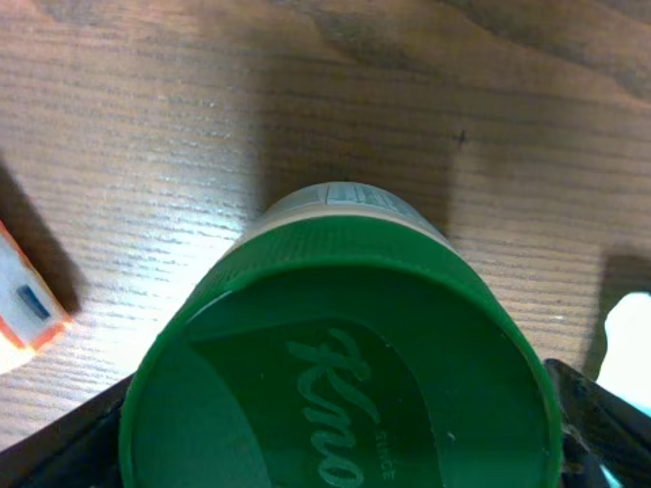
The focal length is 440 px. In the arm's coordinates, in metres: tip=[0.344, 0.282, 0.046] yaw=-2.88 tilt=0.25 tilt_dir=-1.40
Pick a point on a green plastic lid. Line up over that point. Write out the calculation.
Green plastic lid: pixel (341, 373)
Spot straight below the gripper: (346, 316)
Offset right in the image ≈ -0.002 m
Offset up in the image ≈ 0.021 m (measured parallel to the ground, though from here the point appears below the landing spot)
Image right, in the arm's axes = (cos(yaw), sin(yaw)) = (cos(-2.88), sin(-2.88)) = (-0.966, -0.259)
Image up, in the arm's axes = (-sin(yaw), cos(yaw)) = (0.259, -0.966)
Move = offset right · image right + offset up · image up = -0.002 · (-0.966, -0.259) + 0.021 · (0.259, -0.966) = (0.007, -0.020) m
New position = tip + move = (0.344, 0.282) + (0.007, -0.020) = (0.351, 0.262) m
Distance to move = √(0.007² + (-0.020)²) = 0.021 m
Lined up before the move (within 0.02 m)? 0.021 ≥ 0.02, so no
